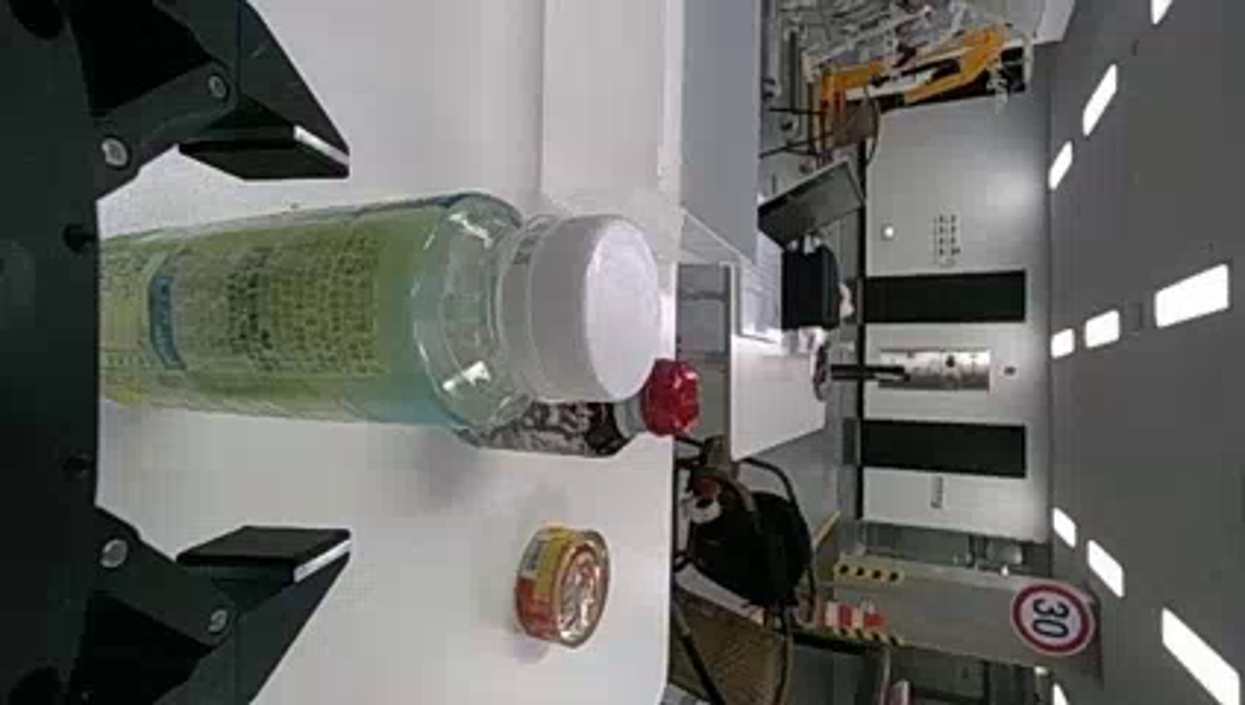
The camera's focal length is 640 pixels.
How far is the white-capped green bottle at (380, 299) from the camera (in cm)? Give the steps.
True span ≈ 4.9 cm
Edge pixels: (380, 204), (380, 421)
Apparent span = 421 − 204 = 217 px
Depth = focal length × true span / apparent span = 640 × 4.9 / 217 = 14.5 cm
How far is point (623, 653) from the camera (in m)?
0.561
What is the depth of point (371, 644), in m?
0.302
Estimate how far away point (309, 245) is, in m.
0.139
